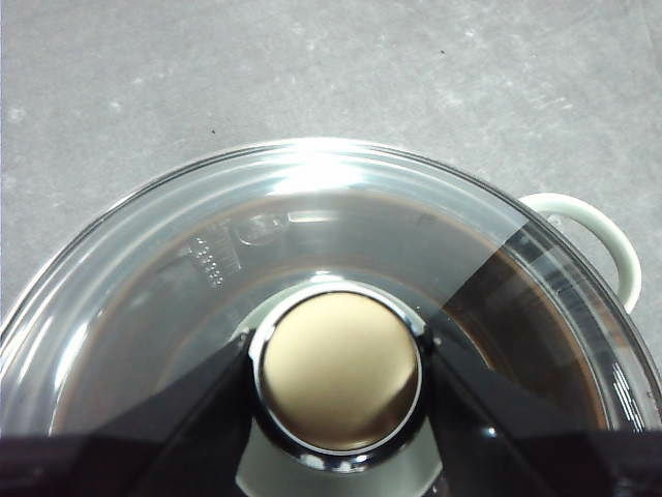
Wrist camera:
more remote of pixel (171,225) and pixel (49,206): pixel (49,206)
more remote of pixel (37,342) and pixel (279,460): pixel (37,342)
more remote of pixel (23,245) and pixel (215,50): pixel (215,50)
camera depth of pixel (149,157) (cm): 38
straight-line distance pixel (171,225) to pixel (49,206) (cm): 22
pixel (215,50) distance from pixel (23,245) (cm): 23
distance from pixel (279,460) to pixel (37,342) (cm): 11
